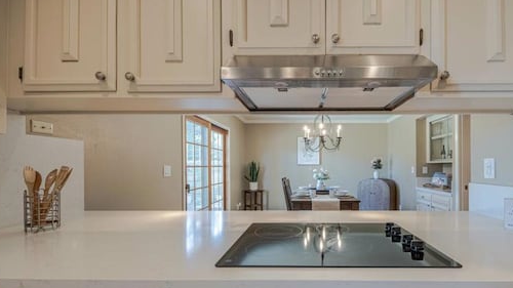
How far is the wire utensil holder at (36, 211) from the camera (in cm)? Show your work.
Opposite edges: (25, 190), (25, 232)
Physical size ≈ 18.6 cm
Size in pixels = 232 - 190 = 42 px
Focal length ≈ 310 px
Distance from the camera = focal length · physical size / size in pixels = 310 · 18.6 / 42 = 137.3 cm
